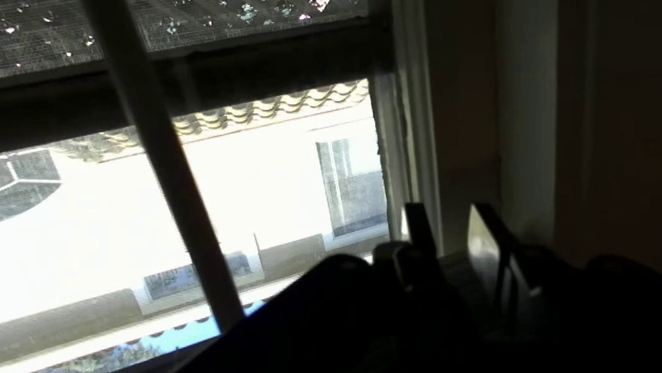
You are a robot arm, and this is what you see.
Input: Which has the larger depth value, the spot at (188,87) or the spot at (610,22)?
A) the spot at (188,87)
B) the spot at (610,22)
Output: A
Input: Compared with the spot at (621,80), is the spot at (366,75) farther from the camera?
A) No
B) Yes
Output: B
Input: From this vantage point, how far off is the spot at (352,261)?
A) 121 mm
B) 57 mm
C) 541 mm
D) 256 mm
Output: A
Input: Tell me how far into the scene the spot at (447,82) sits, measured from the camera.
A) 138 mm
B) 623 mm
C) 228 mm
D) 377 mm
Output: C
